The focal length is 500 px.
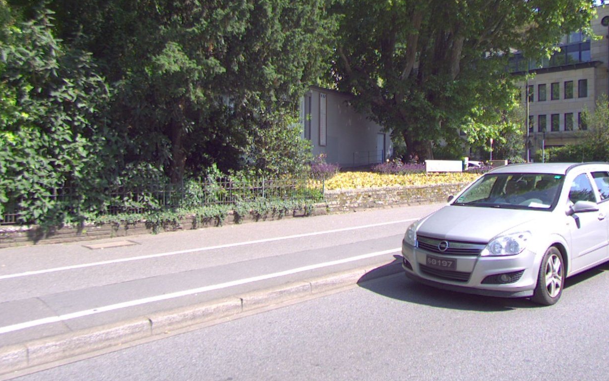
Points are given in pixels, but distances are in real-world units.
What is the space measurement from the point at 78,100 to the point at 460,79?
78.6 ft

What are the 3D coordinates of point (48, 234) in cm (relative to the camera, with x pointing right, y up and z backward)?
(-422, -69, -822)

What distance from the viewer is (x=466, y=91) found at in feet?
101

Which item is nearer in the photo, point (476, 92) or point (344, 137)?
point (476, 92)

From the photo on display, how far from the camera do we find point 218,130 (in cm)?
1281

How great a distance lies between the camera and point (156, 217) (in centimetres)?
945

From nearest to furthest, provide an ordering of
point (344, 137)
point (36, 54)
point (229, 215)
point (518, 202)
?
point (518, 202)
point (36, 54)
point (229, 215)
point (344, 137)

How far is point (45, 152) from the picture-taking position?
860 centimetres

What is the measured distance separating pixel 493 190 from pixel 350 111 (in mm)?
26803

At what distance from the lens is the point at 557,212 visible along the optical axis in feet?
18.4

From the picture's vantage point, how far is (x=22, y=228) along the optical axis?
7952 mm

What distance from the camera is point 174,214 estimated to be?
382 inches

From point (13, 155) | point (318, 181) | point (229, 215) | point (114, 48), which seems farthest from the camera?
point (318, 181)

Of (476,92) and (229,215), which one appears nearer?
(229,215)

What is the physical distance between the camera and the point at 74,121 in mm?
8501

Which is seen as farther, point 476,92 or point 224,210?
point 476,92

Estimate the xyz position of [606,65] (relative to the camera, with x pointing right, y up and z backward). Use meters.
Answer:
(31.07, 12.37, -50.21)

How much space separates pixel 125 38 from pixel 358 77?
21.4m

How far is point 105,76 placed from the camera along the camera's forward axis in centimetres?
929

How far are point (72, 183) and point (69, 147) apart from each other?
2.05 feet

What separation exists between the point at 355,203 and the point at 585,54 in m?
55.1

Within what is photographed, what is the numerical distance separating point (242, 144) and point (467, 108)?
60.4 ft

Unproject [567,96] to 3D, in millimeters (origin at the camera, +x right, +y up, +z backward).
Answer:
(28028, 9638, -52381)
